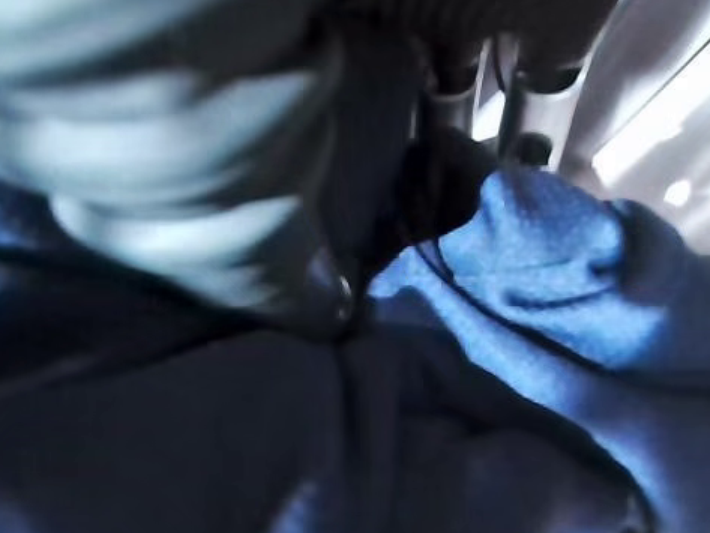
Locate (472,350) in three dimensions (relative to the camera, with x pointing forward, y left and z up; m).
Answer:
(0.083, -0.021, -0.015)

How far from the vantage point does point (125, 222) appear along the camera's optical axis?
72mm

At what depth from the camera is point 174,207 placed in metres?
0.069

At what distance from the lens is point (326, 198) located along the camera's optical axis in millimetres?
86

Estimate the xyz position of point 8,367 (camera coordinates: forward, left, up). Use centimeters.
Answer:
(6.7, 4.8, -1.4)

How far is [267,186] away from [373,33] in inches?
1.37

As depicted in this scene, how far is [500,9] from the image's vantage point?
0.078 meters

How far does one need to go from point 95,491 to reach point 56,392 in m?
0.015

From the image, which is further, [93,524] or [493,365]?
[493,365]

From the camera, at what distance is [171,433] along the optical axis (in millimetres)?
71

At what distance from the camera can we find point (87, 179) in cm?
6.3

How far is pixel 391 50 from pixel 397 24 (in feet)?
0.043

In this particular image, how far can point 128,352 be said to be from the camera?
0.076 meters

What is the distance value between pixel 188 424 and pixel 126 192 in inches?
1.36

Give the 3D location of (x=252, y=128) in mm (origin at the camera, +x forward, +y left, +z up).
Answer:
(64, 13, 18)

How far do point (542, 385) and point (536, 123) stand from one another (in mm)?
58

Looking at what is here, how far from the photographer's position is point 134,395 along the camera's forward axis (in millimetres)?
72

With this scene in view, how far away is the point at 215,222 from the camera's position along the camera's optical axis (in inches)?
2.85
